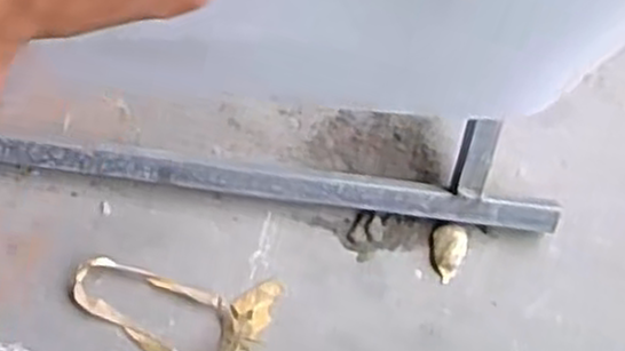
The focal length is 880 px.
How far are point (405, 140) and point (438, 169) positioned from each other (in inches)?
1.69

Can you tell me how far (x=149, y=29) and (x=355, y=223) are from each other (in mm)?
506

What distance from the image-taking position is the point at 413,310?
84.0cm

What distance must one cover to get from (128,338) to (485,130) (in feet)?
1.222

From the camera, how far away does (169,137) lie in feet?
2.824

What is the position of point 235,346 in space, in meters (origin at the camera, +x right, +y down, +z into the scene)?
(-0.069, 0.154, 0.790)

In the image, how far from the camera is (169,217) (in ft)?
2.763

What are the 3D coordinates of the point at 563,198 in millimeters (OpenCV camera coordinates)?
(233, 23, 897)

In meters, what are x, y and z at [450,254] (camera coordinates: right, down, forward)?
(0.125, 0.074, 0.855)

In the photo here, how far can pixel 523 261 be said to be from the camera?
871 millimetres

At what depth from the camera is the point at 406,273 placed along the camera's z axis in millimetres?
851

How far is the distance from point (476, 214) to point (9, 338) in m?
0.445

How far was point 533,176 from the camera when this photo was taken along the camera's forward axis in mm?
901

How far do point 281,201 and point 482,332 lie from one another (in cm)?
21.9

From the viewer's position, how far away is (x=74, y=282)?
79.1 cm

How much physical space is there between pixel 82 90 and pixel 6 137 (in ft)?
0.322

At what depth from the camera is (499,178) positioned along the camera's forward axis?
0.897 m

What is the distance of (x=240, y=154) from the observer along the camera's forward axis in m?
0.862
